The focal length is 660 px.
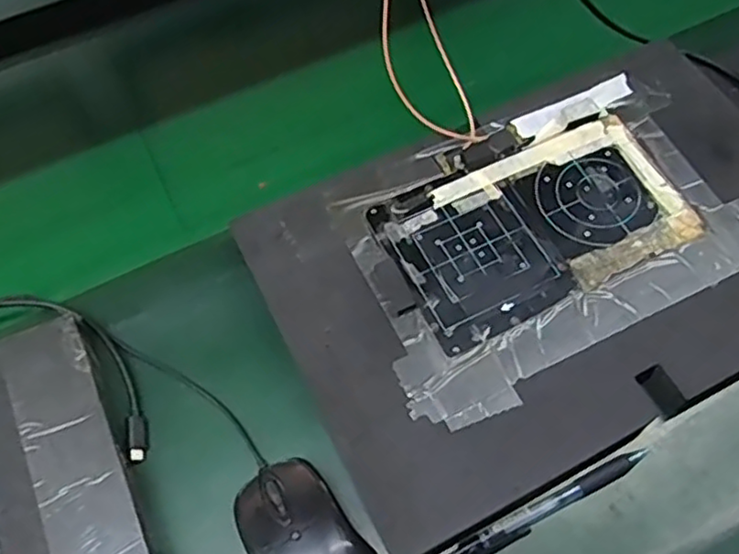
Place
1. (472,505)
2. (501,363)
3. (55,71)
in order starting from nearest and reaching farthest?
(472,505) < (501,363) < (55,71)

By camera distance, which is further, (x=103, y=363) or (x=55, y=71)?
(x=55, y=71)

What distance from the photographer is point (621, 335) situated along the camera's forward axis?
0.42 m

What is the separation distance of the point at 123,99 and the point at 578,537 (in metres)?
0.65

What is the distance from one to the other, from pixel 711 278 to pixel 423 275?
197 millimetres

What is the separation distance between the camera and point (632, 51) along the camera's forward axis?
1.790 feet

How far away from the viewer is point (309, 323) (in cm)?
44.2

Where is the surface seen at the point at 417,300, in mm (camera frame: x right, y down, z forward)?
(32, 16, 442)

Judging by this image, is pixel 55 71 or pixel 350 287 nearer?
pixel 350 287

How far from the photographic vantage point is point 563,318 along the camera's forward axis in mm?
431

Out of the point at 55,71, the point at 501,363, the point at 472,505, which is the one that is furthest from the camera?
the point at 55,71

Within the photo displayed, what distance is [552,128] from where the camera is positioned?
19.90 inches

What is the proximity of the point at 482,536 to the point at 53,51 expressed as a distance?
649 mm

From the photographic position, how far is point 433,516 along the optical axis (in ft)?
1.25

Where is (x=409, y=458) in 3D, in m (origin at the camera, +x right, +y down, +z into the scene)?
(0.025, 0.110, 0.396)

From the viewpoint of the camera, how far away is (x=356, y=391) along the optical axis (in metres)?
0.42

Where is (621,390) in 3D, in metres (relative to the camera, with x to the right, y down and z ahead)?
(0.159, 0.072, 0.406)

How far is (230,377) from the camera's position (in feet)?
1.49

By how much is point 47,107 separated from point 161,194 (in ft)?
0.94

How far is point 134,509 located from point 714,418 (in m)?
0.36

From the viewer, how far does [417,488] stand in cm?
38.8

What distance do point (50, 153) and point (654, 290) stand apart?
0.66m

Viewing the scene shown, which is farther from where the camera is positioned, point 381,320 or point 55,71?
point 55,71
